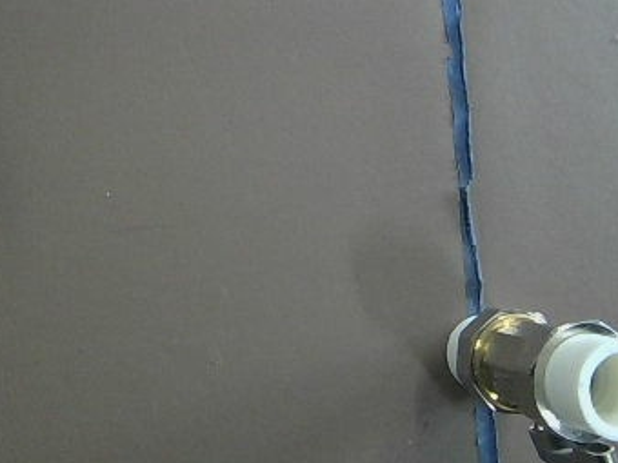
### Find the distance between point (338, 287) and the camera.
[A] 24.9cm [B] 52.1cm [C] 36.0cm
[C] 36.0cm

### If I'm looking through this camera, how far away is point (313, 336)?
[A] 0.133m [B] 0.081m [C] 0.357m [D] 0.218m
[C] 0.357m

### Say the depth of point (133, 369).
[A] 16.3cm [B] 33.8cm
[B] 33.8cm

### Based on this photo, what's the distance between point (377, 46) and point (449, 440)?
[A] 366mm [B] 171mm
[B] 171mm

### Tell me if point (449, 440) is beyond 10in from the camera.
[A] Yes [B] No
[A] Yes

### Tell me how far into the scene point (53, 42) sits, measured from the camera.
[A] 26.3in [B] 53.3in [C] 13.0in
[C] 13.0in

